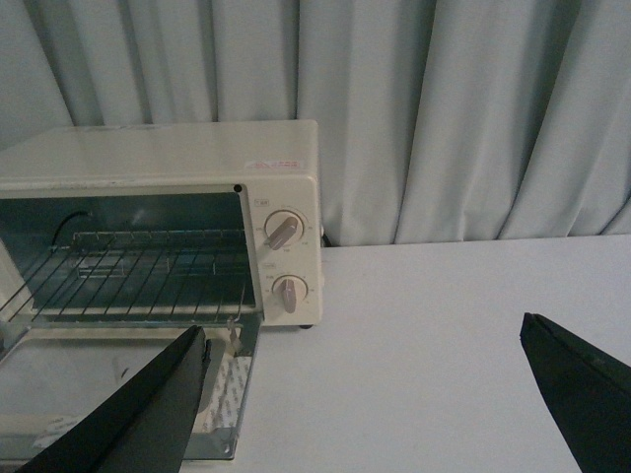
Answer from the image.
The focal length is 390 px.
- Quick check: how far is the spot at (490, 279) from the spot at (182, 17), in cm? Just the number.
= 51.8
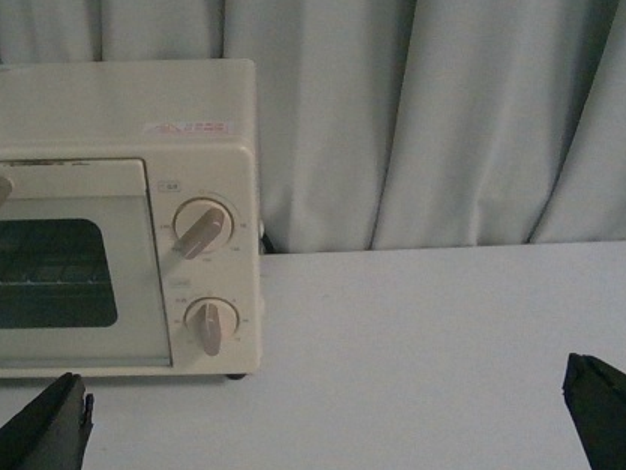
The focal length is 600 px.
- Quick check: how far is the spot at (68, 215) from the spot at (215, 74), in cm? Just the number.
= 17.6
